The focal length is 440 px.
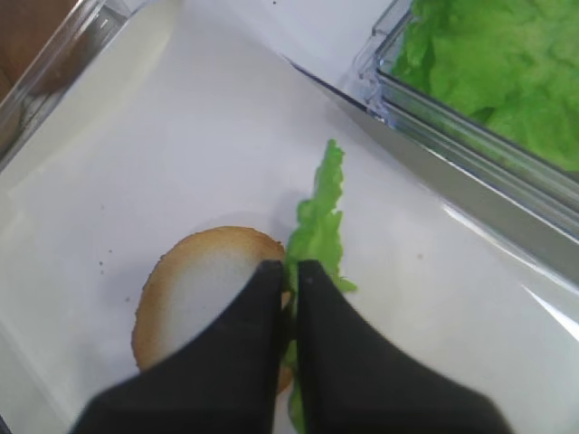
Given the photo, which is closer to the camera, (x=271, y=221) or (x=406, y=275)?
(x=406, y=275)

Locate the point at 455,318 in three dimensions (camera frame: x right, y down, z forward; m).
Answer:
(0.077, 0.055, 0.210)

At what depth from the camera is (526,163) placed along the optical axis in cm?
16.5

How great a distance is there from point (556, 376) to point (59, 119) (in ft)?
1.044

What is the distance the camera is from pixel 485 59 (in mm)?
194

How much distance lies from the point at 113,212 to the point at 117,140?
0.166 ft

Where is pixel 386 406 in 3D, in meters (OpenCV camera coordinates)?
(0.011, 0.024, 0.053)

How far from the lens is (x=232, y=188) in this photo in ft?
0.861

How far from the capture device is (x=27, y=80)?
0.285 meters

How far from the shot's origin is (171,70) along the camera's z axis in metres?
0.300

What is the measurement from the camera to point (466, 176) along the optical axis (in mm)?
208

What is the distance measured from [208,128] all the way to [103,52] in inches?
3.50

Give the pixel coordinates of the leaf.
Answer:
[318,227]

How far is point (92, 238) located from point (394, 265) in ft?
0.617

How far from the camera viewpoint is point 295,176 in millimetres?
252

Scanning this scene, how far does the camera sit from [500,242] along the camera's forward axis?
21.3 cm

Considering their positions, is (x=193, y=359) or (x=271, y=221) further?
(x=271, y=221)
